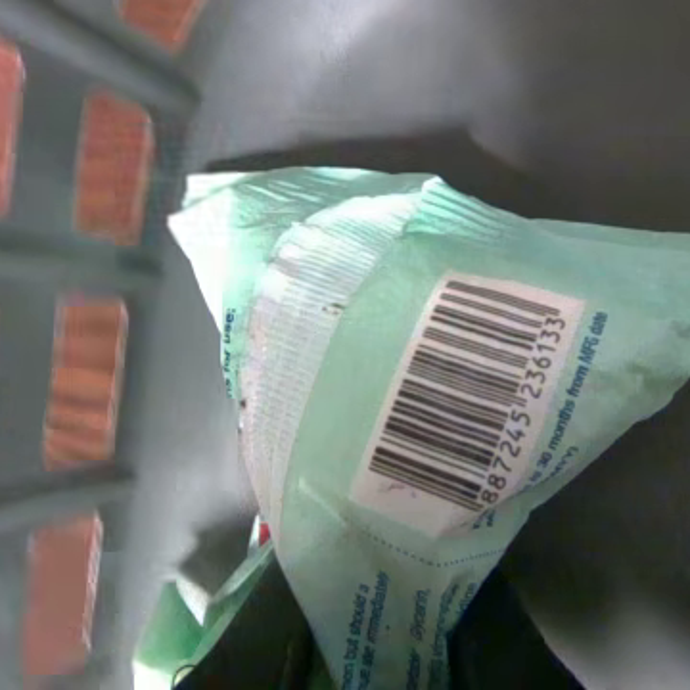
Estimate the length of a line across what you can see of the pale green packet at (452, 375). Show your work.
Real span ≈ 4.7 cm
Edges: (282, 231), (572, 476)
Apparent span = √((572 - 282)² + (476 - 231)²) = 380 px
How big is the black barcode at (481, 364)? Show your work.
Real span ≈ 2.4 cm
Edges: (427, 493), (511, 293)
Apparent span = √((511 - 427)² + (493 - 293)²) = 217 px
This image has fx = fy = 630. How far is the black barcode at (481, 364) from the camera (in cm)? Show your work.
Distance from the camera = focal length × real span / apparent span = 630 × 2.4 / 217 = 7.0 cm
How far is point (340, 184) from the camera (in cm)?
8.5
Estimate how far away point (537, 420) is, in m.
0.069
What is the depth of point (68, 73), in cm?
8.3
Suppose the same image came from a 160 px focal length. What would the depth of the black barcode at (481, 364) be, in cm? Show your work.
Distance from the camera = focal length × real span / apparent span = 160 × 2.4 / 217 = 1.8 cm
